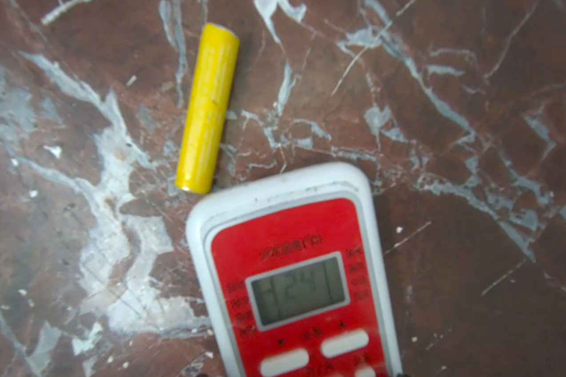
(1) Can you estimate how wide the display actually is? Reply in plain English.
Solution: Best guess: 15 millimetres.
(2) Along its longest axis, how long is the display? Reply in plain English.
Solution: around 27 millimetres
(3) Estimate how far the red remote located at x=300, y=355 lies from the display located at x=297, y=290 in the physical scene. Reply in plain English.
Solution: Best guess: 19 millimetres.
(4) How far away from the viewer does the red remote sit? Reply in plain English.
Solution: 90 millimetres or so.
